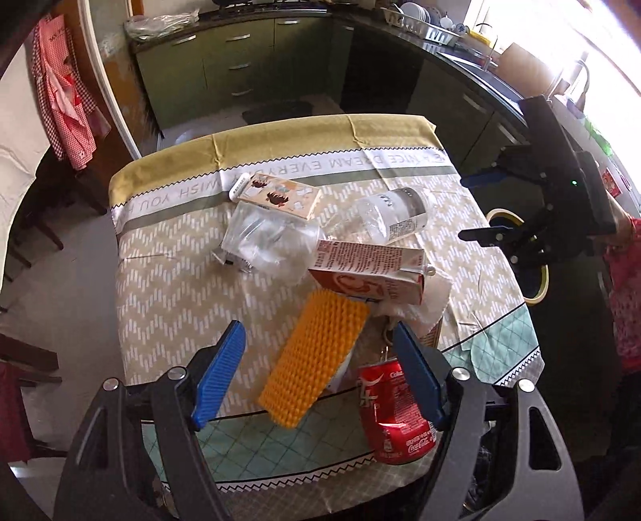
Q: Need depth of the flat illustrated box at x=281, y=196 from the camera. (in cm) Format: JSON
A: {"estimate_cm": 31.8}
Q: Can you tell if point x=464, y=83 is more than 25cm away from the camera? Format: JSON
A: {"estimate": true}
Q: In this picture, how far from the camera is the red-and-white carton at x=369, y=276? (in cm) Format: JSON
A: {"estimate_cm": 21.8}
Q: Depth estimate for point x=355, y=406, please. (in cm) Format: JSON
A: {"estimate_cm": 23.3}
